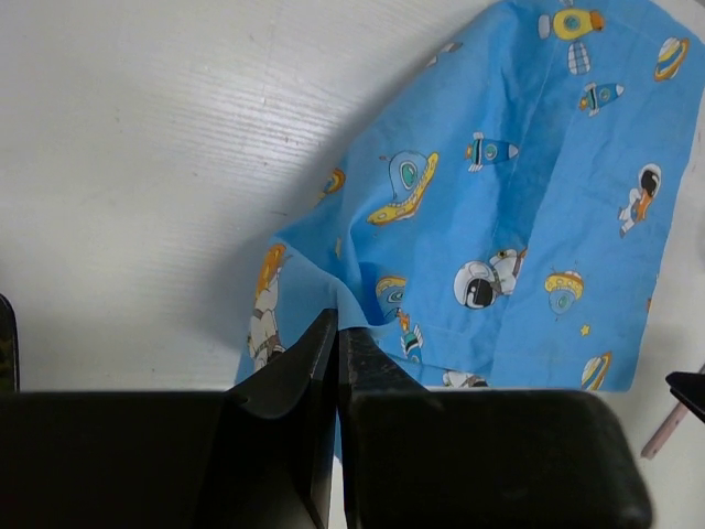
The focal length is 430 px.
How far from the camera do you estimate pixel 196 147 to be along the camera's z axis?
0.233 metres

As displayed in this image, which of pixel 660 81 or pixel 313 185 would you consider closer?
pixel 313 185

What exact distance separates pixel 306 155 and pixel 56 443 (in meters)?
0.244

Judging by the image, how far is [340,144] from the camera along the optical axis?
27.0 centimetres

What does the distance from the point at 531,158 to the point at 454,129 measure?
9.0cm

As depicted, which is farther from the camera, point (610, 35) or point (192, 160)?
point (610, 35)

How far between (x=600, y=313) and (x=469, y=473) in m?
0.446

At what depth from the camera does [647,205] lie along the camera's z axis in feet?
1.381

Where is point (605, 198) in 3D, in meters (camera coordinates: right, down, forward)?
(0.229, -0.066, 0.391)

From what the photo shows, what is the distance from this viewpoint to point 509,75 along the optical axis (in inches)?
12.34

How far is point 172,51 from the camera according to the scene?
0.222 m

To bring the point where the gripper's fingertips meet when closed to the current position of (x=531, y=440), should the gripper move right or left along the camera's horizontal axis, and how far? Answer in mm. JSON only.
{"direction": "right", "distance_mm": 19}

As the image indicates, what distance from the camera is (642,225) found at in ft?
1.388

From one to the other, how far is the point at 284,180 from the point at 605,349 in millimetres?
361

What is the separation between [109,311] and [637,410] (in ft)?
1.705

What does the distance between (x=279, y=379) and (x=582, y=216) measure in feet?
1.220

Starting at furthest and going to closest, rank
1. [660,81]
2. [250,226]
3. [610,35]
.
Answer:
[660,81] > [610,35] > [250,226]

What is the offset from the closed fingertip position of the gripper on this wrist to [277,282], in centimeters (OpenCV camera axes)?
(-2.9, -1.1, 4.2)

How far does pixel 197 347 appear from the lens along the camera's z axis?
24.8cm

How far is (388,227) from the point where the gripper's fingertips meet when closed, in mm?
122

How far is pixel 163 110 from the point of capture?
224 mm

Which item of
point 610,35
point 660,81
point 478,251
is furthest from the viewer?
point 660,81

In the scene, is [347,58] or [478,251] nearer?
[347,58]

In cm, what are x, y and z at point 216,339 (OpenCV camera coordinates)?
(-8.2, 4.1, 25.3)

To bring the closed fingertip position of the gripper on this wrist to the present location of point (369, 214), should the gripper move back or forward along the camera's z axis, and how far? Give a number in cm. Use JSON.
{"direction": "forward", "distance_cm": 9.7}

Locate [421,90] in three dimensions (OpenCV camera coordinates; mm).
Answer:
(41, -113, 270)

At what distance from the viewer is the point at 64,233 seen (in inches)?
8.34
